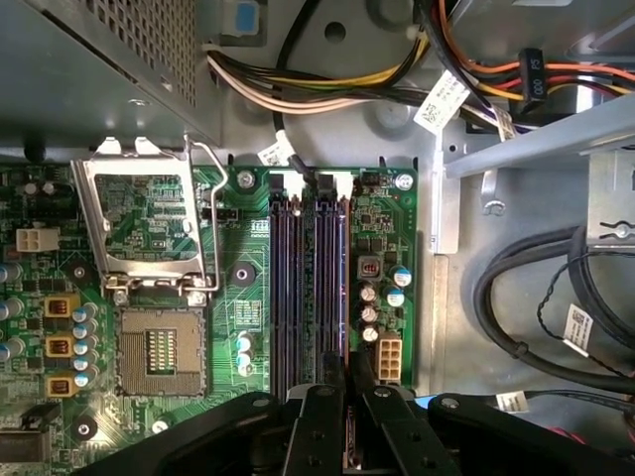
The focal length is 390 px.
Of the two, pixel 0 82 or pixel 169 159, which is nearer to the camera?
pixel 0 82

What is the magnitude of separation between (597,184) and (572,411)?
0.13 meters

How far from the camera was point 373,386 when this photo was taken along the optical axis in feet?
0.41

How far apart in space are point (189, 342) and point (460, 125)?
0.16 meters

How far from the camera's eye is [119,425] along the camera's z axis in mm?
184

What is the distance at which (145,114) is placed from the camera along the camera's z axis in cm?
12.2

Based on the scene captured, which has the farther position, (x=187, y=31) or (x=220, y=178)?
(x=220, y=178)

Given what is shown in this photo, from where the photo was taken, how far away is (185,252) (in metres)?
0.18

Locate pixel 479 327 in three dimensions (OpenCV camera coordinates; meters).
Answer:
(0.083, 0.044, 0.201)

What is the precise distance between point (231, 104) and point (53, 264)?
0.11m

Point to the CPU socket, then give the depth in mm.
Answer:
[158,351], 181 mm

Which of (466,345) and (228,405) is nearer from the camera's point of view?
(228,405)

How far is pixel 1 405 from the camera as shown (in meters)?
0.18

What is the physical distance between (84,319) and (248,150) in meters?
0.11

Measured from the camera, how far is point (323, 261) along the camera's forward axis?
171 millimetres

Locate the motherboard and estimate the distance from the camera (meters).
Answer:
[382, 228], 0.181 meters

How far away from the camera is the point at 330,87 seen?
6.90 inches

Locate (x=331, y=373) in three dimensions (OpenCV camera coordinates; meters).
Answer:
(0.005, 0.047, 0.140)

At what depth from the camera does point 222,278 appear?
0.591 ft
